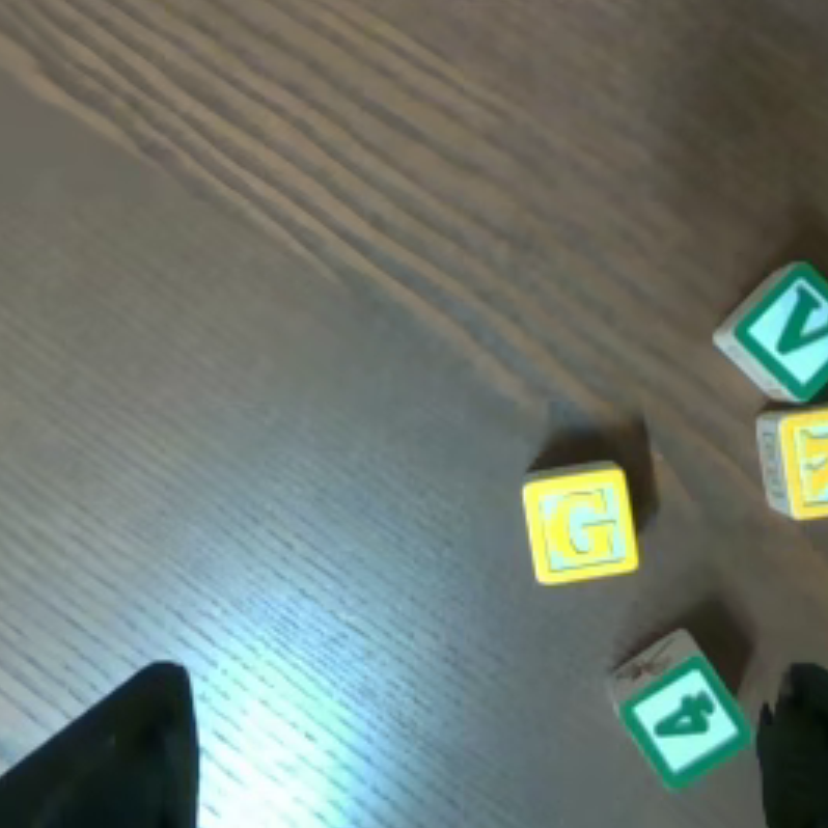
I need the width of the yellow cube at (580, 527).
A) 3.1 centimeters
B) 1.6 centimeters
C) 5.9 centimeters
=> A
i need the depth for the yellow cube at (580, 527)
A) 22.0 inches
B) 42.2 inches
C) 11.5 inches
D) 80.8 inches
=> C
